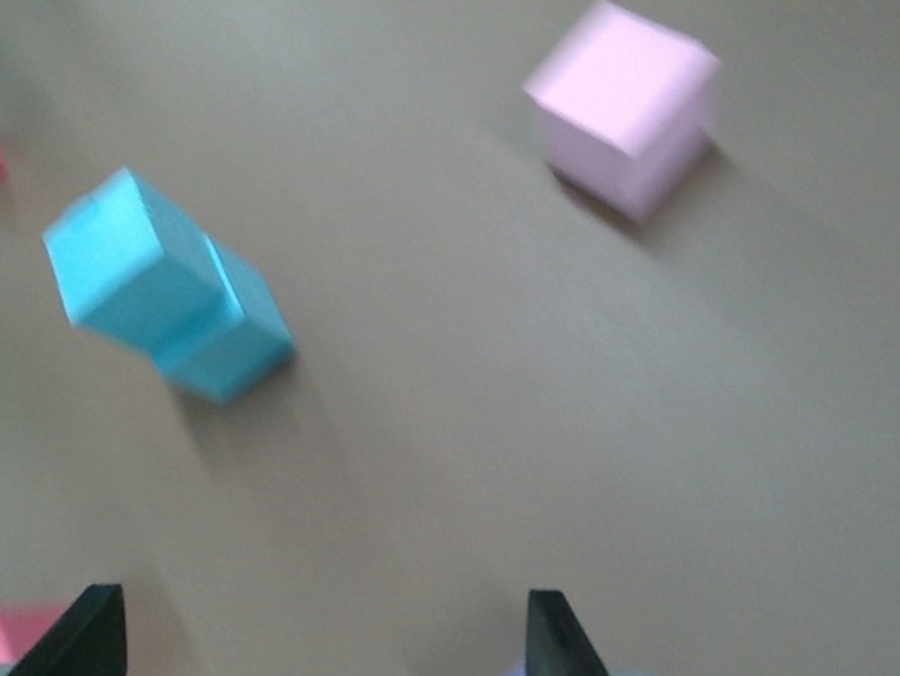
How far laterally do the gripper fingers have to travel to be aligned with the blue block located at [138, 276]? Just about 10.3 cm left.
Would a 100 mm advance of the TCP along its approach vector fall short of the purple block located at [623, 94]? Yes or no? Yes.
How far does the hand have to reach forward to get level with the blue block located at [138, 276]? The blue block located at [138, 276] is 17.8 cm ahead.
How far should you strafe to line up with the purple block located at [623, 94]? 13.0 cm right, more or less.
